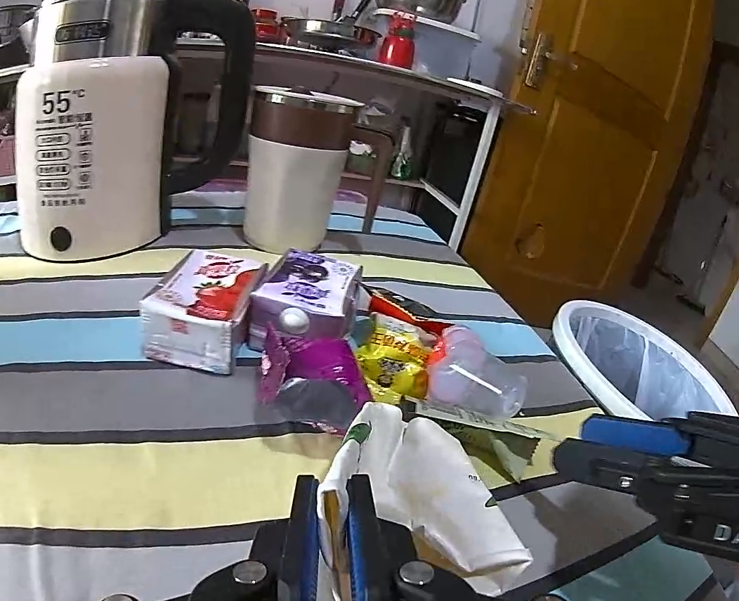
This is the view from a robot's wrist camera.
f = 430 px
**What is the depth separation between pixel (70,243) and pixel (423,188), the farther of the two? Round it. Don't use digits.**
One hundred eleven centimetres

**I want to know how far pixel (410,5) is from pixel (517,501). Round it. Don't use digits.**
One hundred twenty-five centimetres

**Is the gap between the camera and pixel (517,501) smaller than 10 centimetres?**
No

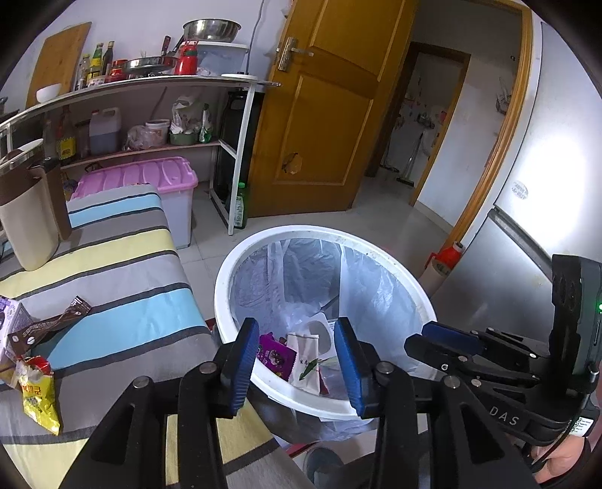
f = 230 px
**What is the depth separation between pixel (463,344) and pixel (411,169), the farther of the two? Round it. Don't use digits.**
Three hundred three centimetres

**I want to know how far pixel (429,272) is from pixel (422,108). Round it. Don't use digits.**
Three hundred two centimetres

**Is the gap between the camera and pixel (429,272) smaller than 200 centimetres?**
Yes

